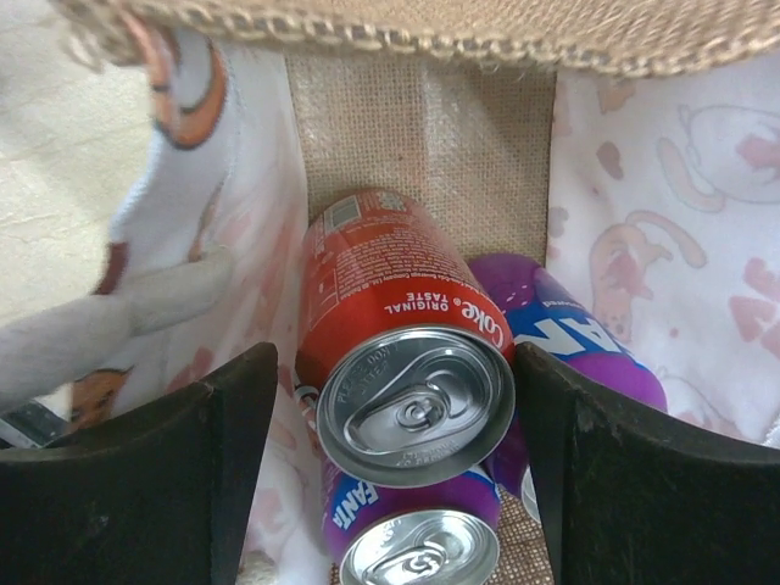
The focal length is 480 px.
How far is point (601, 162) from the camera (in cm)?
18.6
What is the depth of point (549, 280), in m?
0.204
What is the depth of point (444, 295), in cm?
12.4
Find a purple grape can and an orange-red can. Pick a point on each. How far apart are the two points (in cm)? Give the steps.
Purple grape can: pixel (429, 535), depth ≈ 15.0 cm
Orange-red can: pixel (407, 346), depth ≈ 11.7 cm
Difference across the image ≈ 6.3 cm
Depth difference = 15.0 − 11.7 = 3.3 cm
Straight-line distance = √(difference across the image² + depth difference²) = √(6.3² + 3.3²) = 7.1 cm
